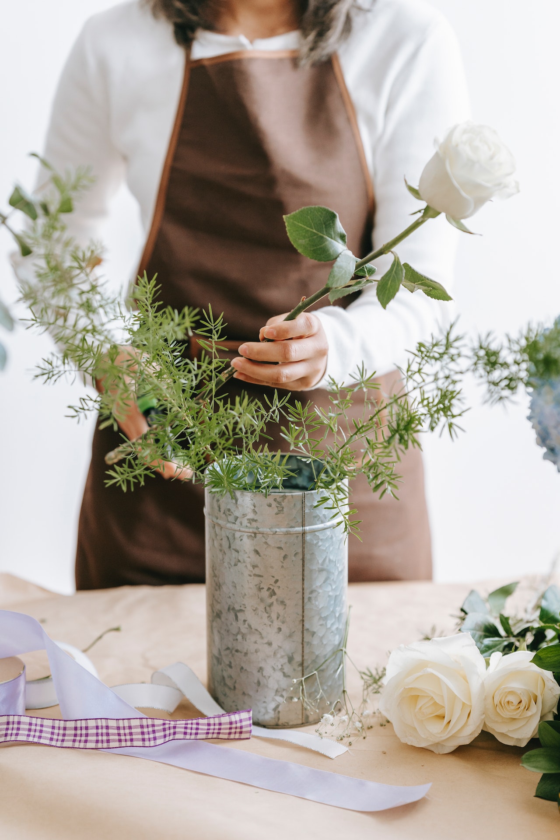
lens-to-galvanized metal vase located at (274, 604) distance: 33.6 inches
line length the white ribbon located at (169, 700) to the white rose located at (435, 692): 9.1 inches
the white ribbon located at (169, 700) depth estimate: 35.6 inches
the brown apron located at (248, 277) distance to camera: 49.0 inches
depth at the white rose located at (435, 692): 32.0 inches
